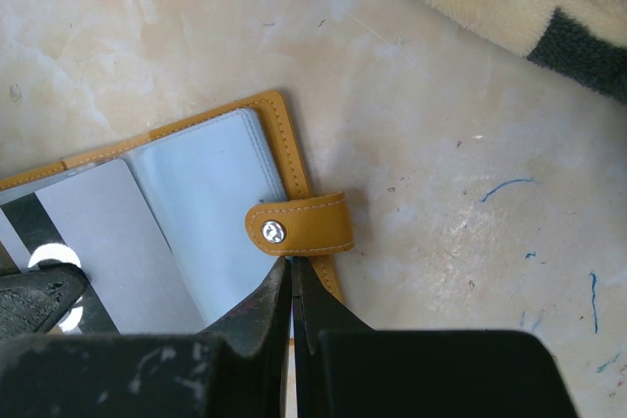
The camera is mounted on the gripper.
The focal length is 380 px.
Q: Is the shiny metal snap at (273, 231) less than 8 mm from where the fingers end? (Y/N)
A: N
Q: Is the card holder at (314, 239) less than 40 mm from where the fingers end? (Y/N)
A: Y
